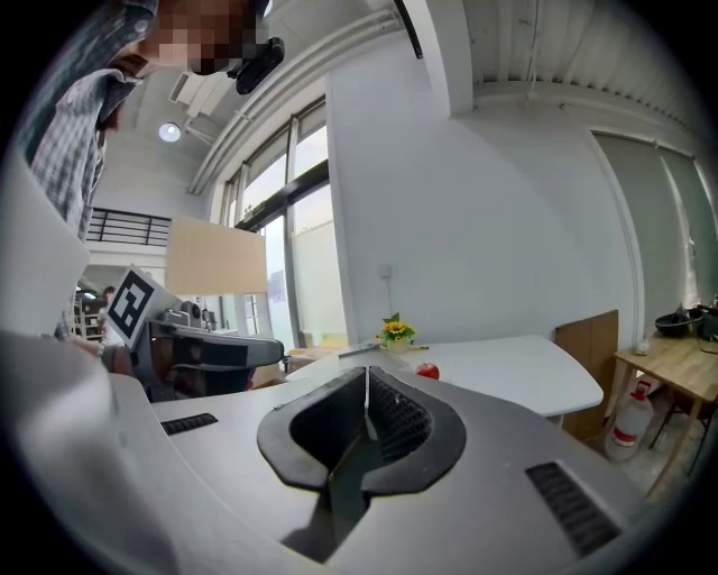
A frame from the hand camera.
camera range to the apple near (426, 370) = 485 millimeters
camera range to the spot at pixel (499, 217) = 852 millimeters
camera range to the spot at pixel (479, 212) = 910 millimeters
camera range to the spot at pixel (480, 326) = 904 millimeters
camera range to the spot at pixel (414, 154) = 1082 millimeters
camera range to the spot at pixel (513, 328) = 813 millimeters
